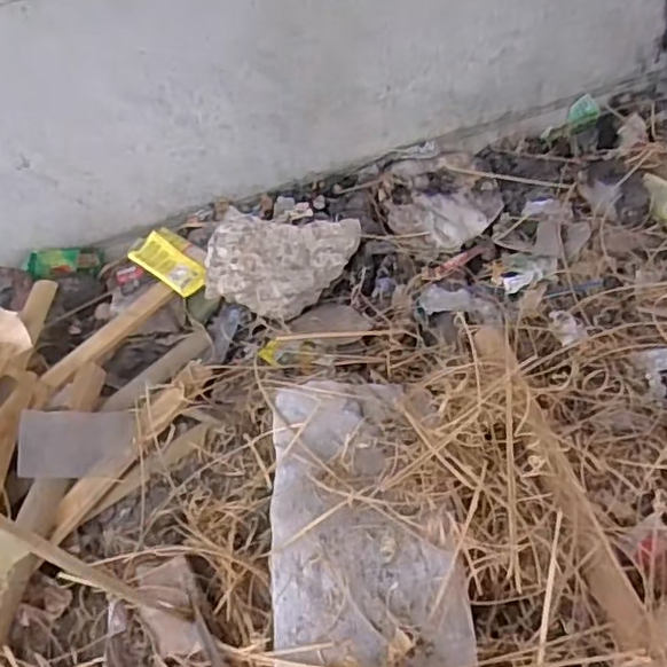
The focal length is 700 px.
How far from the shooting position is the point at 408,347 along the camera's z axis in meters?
1.00

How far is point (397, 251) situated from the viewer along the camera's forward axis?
3.731 ft

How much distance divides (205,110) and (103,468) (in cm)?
54.3

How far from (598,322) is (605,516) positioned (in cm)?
32.7

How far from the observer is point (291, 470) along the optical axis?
0.79 m

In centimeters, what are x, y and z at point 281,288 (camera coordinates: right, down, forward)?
(-7.5, -6.5, 101.6)

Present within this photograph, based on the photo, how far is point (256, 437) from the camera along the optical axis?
90.1 centimetres

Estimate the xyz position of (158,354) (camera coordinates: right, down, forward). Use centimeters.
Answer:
(-25.7, 3.1, 103.6)

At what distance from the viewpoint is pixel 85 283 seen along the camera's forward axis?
1.13 m

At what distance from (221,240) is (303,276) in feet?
0.44

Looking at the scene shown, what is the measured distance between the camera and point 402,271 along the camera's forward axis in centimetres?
112.1

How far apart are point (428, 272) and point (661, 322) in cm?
34.8

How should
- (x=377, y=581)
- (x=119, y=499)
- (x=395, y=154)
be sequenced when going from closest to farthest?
(x=377, y=581) → (x=119, y=499) → (x=395, y=154)

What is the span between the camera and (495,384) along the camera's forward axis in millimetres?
830

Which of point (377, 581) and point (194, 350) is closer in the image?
point (377, 581)

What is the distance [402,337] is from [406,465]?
0.970ft

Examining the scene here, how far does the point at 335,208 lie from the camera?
3.885 feet

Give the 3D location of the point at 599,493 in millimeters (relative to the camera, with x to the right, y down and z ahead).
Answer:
(308, 185, 813)

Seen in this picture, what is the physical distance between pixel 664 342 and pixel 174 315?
709 millimetres

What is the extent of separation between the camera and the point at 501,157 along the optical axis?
1.31m

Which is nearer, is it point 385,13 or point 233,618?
point 233,618

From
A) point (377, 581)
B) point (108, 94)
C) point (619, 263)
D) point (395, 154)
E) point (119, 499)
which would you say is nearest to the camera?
point (377, 581)
